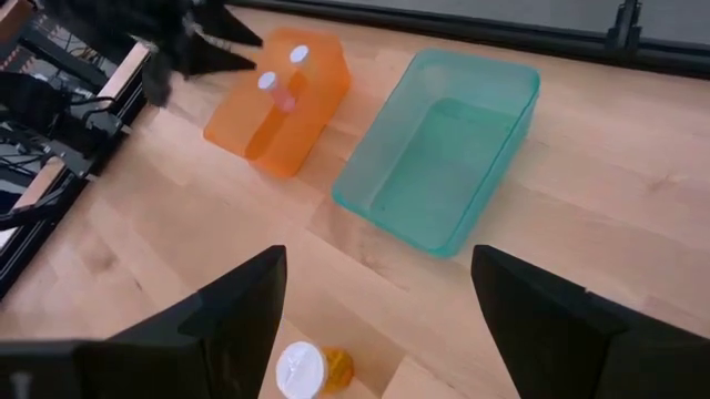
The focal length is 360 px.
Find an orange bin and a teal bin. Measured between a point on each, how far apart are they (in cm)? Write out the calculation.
Orange bin: pixel (272, 144), depth ≈ 42.2 cm
Teal bin: pixel (419, 177), depth ≈ 39.3 cm
Difference in the image plane ≈ 17.2 cm
Depth difference = 42.2 - 39.3 = 2.9 cm
Distance = √(difference in the image plane² + depth difference²) = √(17.2² + 2.9²) = 17.4 cm
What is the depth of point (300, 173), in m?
0.469
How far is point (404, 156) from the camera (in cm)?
40.9
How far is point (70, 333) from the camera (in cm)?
53.7
